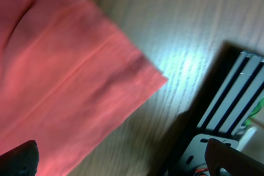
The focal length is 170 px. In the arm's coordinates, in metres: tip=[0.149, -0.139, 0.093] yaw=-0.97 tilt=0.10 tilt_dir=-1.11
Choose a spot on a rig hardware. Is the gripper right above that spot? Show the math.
Rig hardware: at (237, 86)
Spot straight below the gripper: (111, 80)
Error right in the picture ≈ 0.140 m
Error up in the picture ≈ -0.005 m
Picture right, in the arm's axes = (cos(yaw), sin(yaw)) = (cos(-0.97), sin(-0.97)) = (0.565, -0.825)
Picture up, in the arm's axes = (-sin(yaw), cos(yaw)) = (0.825, 0.565)
Move = error right * picture right + error up * picture up = 0.140 * (0.565, -0.825) + (-0.005) * (0.825, 0.565) = (0.075, -0.118) m
Target = tip + move = (0.149, -0.139) + (0.075, -0.118) = (0.224, -0.257) m
Length of the move = sqrt(0.075^2 + (-0.118)^2) = 0.140 m
Lined up (within 0.02 m)? 0.140 >= 0.02, so no
